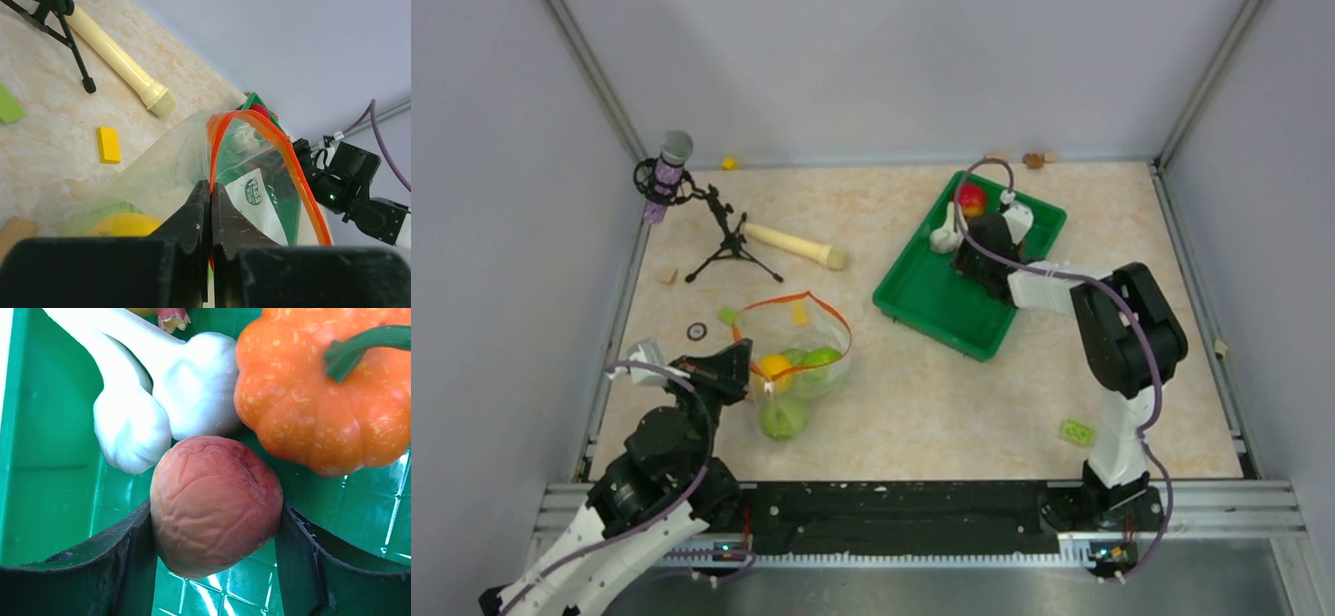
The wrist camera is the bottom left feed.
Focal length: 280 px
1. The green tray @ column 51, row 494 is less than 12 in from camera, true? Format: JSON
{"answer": true}
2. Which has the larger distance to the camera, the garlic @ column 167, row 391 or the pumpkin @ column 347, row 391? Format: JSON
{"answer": "garlic"}
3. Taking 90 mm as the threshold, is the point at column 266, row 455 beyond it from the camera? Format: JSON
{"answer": true}
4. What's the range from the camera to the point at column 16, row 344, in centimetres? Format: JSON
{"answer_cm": 14.7}
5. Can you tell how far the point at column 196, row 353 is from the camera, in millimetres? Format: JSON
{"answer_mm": 142}
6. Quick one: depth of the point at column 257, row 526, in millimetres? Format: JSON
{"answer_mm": 106}
